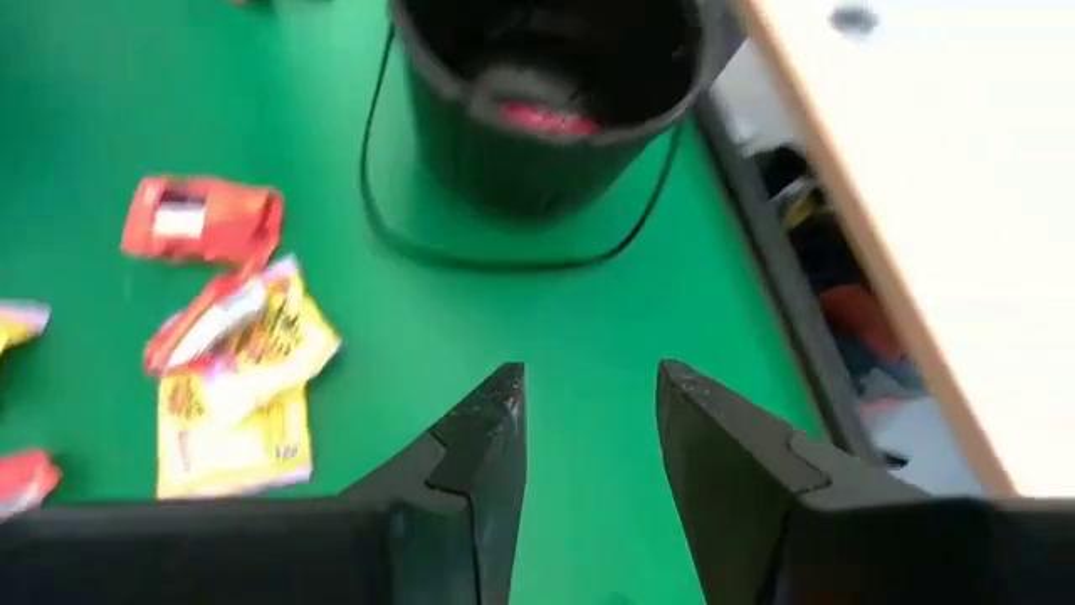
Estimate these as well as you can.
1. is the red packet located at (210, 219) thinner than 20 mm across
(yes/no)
no
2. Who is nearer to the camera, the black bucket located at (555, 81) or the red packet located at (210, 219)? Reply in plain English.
From the camera's viewpoint, the closer of the black bucket located at (555, 81) and the red packet located at (210, 219) is the red packet.
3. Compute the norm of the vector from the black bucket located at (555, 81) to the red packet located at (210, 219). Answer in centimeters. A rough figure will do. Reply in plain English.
Taking depth into account, the black bucket located at (555, 81) and the red packet located at (210, 219) are 25 cm apart.
